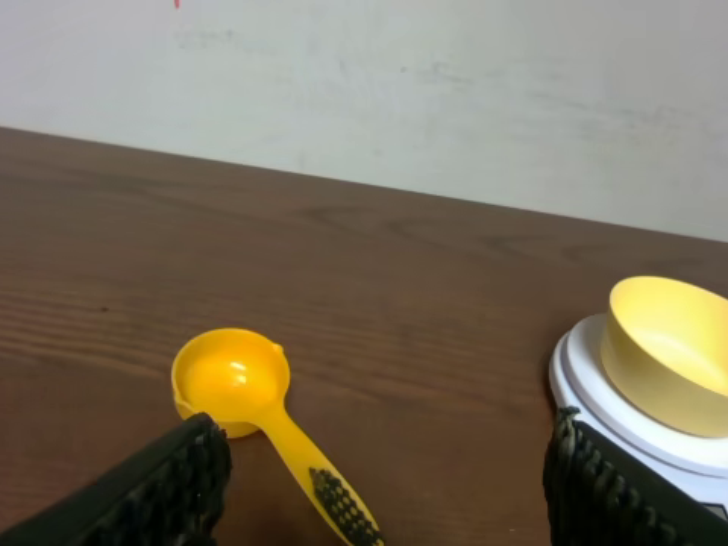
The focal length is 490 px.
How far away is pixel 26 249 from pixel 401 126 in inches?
14.85

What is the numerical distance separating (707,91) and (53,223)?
0.677 metres

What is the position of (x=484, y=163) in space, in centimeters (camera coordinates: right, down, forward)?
(14.5, -13.2, 58.2)

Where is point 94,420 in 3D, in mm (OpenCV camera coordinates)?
(-147, 81, 277)

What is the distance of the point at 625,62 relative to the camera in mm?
515

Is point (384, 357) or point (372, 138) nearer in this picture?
point (384, 357)

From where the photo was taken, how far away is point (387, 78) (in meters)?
0.531

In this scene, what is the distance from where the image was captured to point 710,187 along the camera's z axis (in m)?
0.591

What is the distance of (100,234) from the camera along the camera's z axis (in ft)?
1.409

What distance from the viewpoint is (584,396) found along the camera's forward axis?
0.997ft

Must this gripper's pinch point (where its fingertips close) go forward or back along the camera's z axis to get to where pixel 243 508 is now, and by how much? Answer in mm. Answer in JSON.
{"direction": "forward", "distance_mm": 152}

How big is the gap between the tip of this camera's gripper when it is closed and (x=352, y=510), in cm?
16.8

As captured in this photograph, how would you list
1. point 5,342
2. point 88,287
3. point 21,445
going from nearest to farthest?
point 21,445
point 5,342
point 88,287

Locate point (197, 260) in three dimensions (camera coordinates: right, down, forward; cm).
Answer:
(-13.8, -1.1, 41.9)

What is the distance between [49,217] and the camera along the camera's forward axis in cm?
43.9

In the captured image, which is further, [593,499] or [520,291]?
[520,291]

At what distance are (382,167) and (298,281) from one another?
23.1cm

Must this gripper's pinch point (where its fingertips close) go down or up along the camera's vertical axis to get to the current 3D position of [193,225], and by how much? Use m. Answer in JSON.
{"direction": "up", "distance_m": 0.078}

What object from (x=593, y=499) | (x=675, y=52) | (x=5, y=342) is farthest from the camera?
(x=675, y=52)

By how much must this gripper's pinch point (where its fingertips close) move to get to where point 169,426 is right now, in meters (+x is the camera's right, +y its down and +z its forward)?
(-0.113, 0.052, 0.186)

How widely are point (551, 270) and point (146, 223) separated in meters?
0.395

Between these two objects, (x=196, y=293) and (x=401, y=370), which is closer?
(x=401, y=370)

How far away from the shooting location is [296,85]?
0.538 meters

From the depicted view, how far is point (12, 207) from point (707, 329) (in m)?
0.571

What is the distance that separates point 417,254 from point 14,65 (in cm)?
46.8

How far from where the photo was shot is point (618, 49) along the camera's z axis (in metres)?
0.507

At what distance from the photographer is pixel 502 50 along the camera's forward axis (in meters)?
0.512
